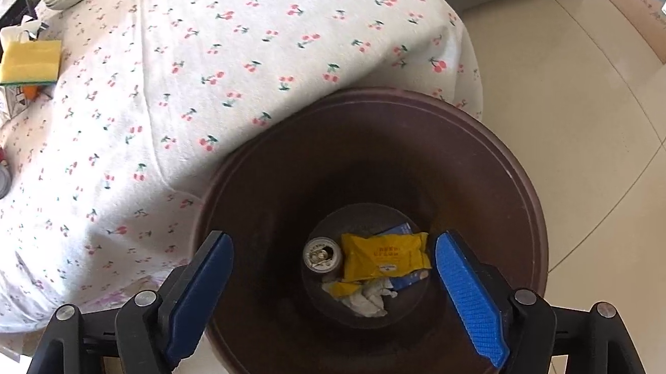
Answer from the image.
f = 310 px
The can seen at (321, 254) — how wide is it in reality? (in millimeters) Leave out the unit. 51
Distance between the yellow packet seen at (377, 256) and the brown bin seen at (405, 151) please
(in millimeters) Leave out the unit. 173
Which one is less deep in the scene, the brown bin or the yellow packet seen at (377, 256)? brown bin
